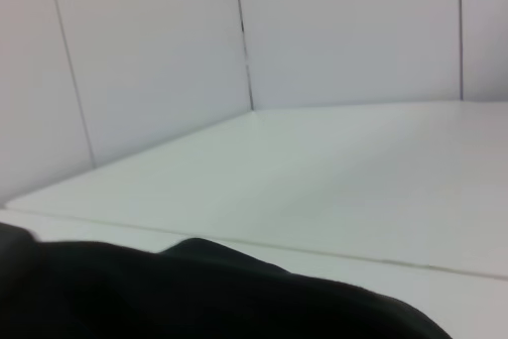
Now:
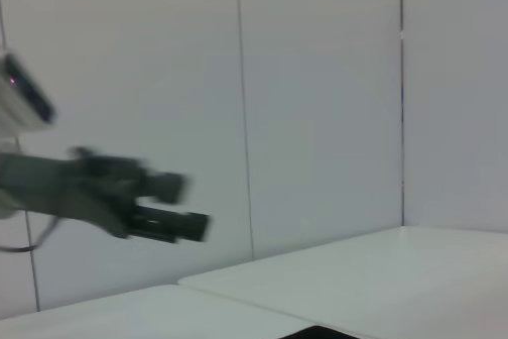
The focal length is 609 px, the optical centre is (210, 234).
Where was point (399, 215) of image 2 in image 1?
[247, 100]
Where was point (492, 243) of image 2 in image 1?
[337, 117]
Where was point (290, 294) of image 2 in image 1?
[131, 202]
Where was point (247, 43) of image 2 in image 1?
out of view
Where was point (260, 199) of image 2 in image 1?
[90, 98]
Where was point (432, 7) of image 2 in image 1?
out of view
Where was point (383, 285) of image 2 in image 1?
[230, 177]
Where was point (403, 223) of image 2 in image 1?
[252, 107]
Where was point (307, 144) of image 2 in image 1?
[136, 29]
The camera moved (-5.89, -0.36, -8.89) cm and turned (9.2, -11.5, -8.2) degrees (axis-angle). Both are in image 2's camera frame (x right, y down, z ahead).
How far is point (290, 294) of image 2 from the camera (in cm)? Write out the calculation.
In image 1: (131, 202)
Lens distortion: small
Corrected for the turn = (131, 202) rotated by (-9.2, 11.5, 8.2) degrees = (252, 298)
Disparity in x = 252 - 290 = -38 px
Pixels from centre = 252 - 210 = 42 px
Depth = (focal length * move right - pixels from centre * move ahead) / disparity = (609 * (-5.89) - 42 * (-8.89)) / (-38) = (-3587.01 - (-373.38)) / (-38) = -3213.63 / (-38) = 84.6 cm
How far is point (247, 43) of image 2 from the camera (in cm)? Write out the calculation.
In image 1: out of view, so can't triangulate
Depth by eye ≈ 102.6 cm
